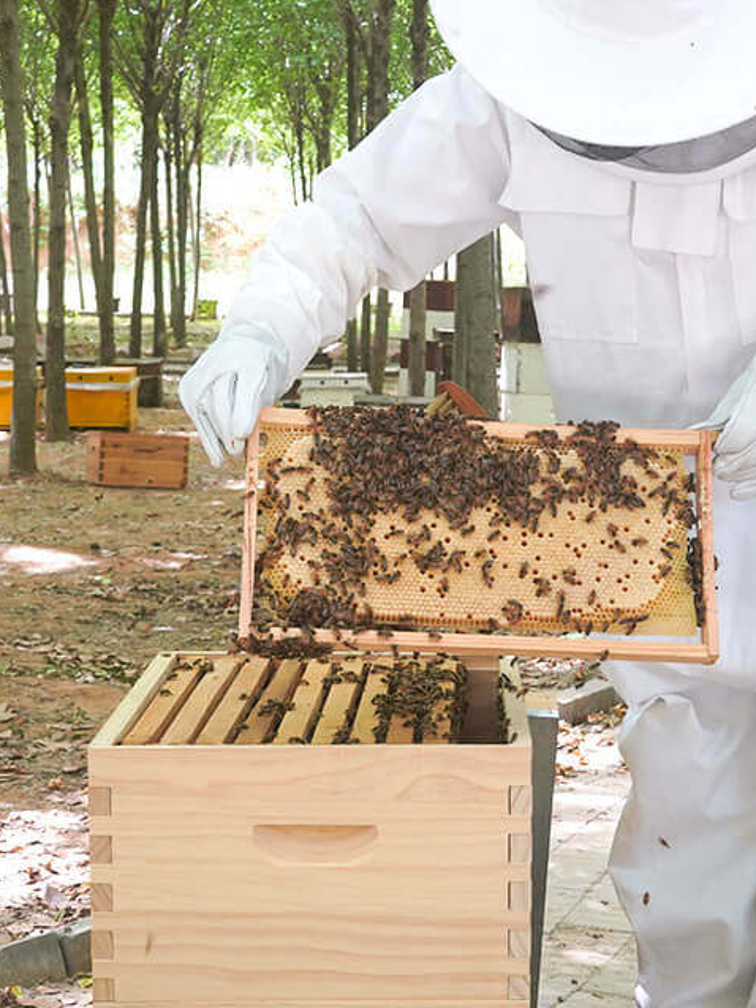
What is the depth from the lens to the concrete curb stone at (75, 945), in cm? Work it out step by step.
Edges: (76, 922), (76, 976)
Physical size across the view ≈ 11.9 cm
Apparent size = 976 - 922 = 54 px
Focal length ≈ 1850 px
Distance from the camera = focal length * physical size / apparent size = 1850 * 11.9 / 54 = 407.7 cm
